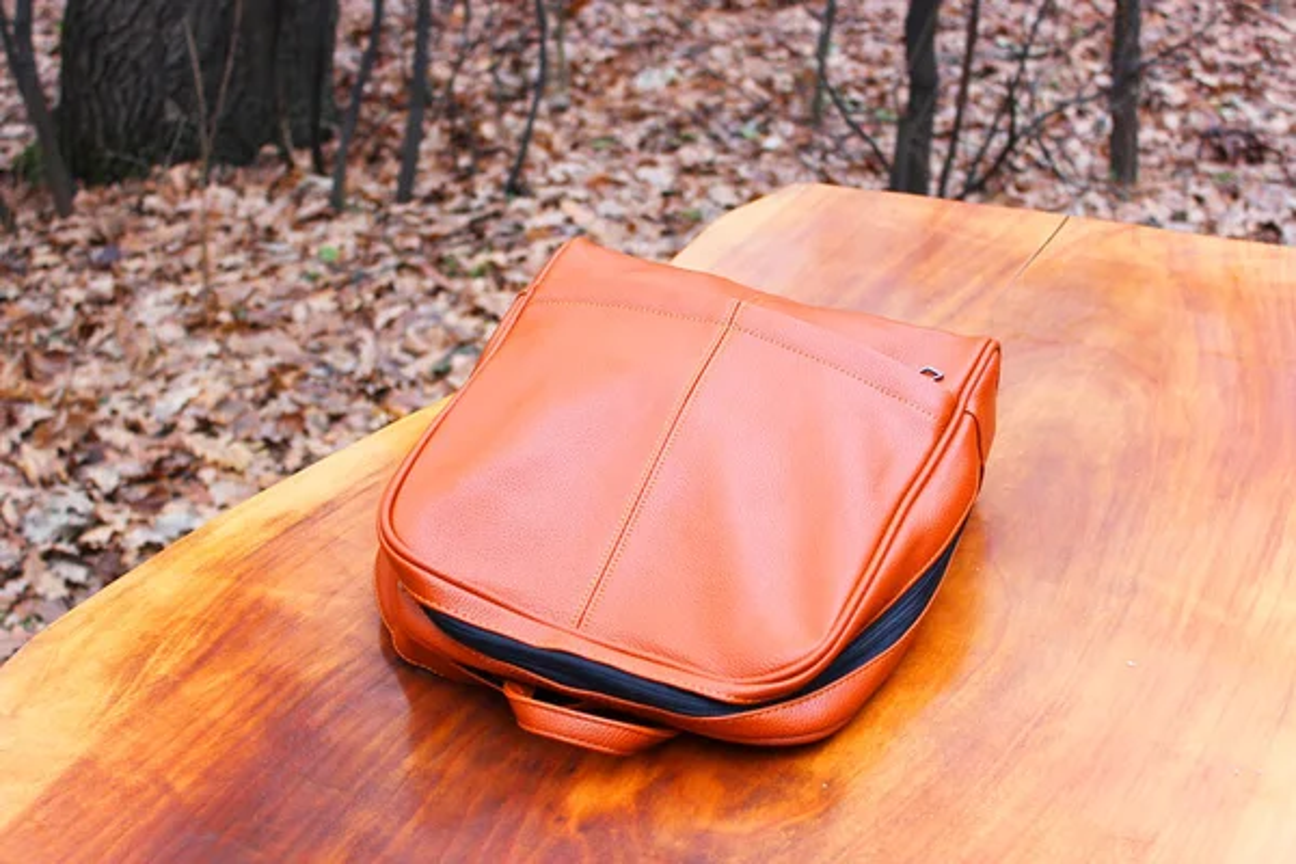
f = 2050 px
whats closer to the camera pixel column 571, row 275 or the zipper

the zipper

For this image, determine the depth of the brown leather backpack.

1123 millimetres

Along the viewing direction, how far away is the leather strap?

1076 millimetres

